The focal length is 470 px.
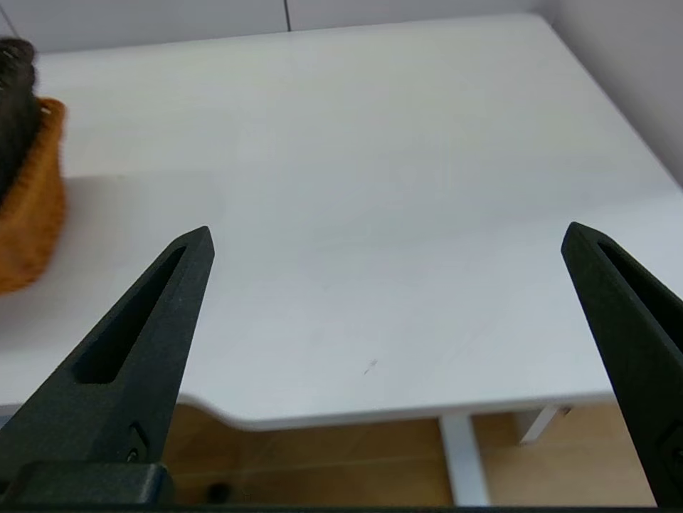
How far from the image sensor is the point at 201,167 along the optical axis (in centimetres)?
54.3

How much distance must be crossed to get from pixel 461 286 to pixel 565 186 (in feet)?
0.636

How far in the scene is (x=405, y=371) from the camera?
1.251 feet

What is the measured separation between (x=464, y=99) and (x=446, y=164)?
0.142m

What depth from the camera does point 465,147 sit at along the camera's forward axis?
0.572 metres

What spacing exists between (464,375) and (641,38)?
555 mm

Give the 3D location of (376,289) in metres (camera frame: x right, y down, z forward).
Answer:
(0.032, 0.031, 0.438)

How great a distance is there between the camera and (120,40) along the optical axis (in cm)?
75.3

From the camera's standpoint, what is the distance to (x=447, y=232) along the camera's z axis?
0.485 m

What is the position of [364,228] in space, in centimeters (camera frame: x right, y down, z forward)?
(2.3, -2.9, 48.6)

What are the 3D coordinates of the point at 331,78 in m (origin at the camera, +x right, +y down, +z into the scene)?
(-0.015, -0.257, 0.668)

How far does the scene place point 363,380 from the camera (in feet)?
1.230

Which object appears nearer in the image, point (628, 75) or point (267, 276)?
point (267, 276)

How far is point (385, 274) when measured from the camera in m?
0.449

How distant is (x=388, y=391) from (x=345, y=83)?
459mm

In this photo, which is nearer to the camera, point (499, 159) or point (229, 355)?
point (229, 355)

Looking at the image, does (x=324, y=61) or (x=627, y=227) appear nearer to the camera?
(x=627, y=227)

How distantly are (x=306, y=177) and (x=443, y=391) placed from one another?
0.937ft

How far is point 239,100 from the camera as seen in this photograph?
0.636 metres

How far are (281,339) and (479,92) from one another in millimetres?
457

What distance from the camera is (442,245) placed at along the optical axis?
0.474m
